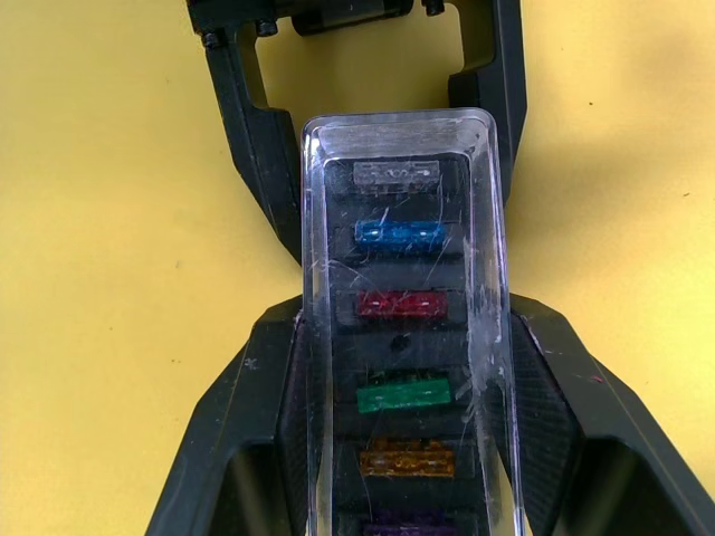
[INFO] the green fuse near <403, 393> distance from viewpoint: 8.2 centimeters
